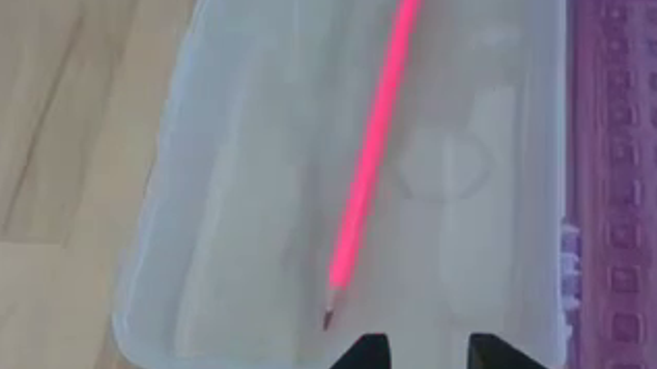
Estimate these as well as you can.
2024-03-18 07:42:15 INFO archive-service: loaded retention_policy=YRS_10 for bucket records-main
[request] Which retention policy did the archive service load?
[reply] The archive service loaded the retention policy YRS_10.
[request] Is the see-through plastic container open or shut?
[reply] The container is open.
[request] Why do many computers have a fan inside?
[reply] The fan moves air through the computer to keep its parts from overheating.
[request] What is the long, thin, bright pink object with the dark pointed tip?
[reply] A pencil
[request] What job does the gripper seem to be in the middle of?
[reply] It seems to be putting a pencil into a plastic box or taking it out.
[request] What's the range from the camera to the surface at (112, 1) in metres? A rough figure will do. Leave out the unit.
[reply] 0.31
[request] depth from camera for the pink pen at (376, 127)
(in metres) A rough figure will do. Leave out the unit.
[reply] 0.26
